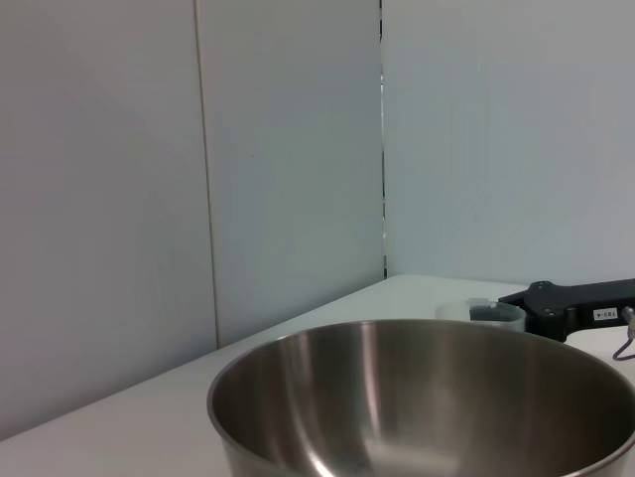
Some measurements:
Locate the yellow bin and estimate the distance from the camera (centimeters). no yellow bin in this image
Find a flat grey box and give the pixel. not found
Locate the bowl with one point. [427, 398]
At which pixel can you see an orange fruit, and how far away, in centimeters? no orange fruit in view
